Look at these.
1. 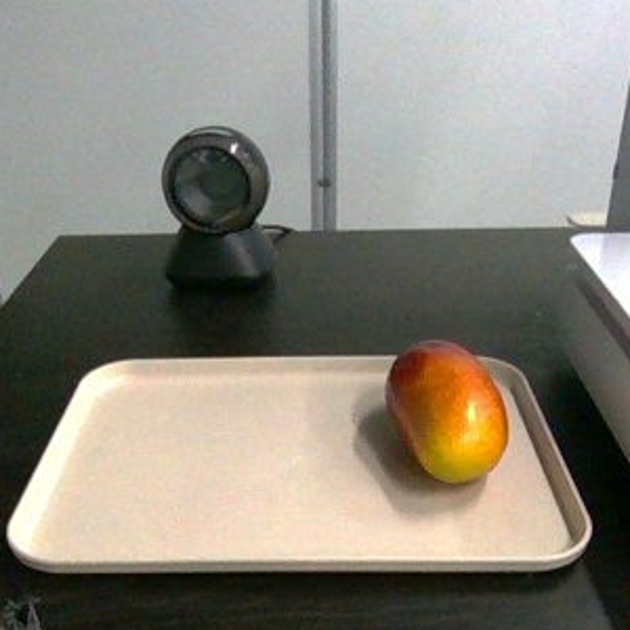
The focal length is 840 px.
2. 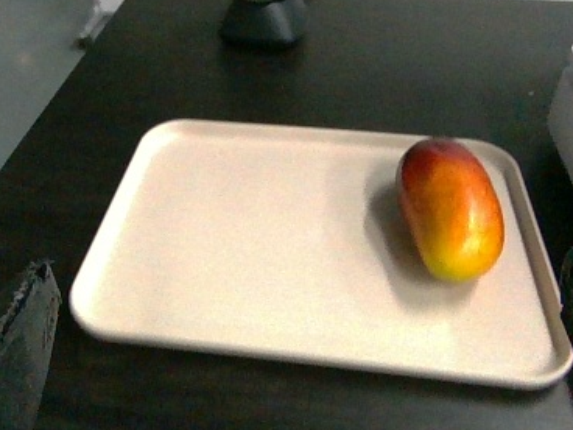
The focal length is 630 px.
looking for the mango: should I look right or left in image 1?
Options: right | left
right

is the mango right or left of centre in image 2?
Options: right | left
right

